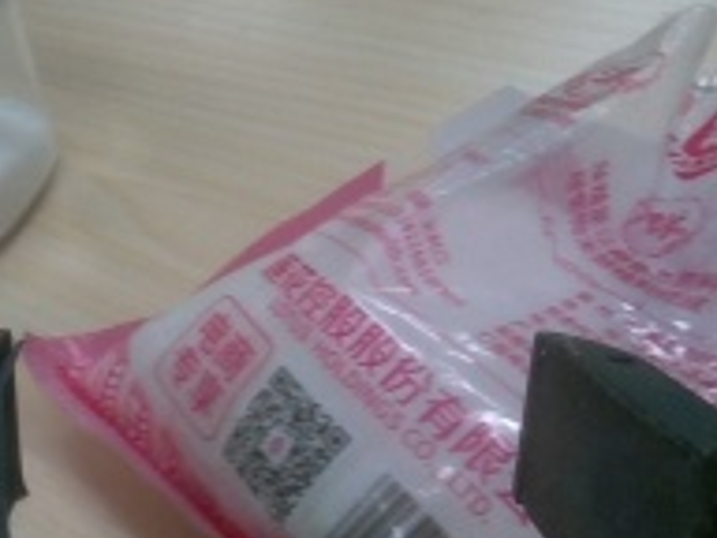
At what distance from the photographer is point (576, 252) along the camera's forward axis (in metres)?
0.17

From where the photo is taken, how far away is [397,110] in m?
0.30

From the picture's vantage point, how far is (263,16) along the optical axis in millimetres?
347

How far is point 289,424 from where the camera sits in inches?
5.60

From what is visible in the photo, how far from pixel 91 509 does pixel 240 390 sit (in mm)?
57

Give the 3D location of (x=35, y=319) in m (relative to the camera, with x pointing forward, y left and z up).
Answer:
(0.220, 0.092, -0.014)

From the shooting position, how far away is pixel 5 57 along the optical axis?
0.729ft

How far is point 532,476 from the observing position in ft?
0.35

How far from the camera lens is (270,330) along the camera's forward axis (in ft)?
0.51

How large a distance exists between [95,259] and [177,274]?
2.7 centimetres

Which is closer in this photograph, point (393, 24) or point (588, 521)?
point (588, 521)

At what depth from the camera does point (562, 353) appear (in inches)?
3.79

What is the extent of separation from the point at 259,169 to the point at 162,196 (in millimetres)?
34

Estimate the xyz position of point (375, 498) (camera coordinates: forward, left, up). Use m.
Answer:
(0.130, -0.002, -0.036)

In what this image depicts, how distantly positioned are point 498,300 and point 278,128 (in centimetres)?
15.2

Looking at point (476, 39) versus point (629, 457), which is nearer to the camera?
point (629, 457)

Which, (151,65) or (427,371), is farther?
(151,65)

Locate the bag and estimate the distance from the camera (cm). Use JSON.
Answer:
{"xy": [562, 308], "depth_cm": 16.1}
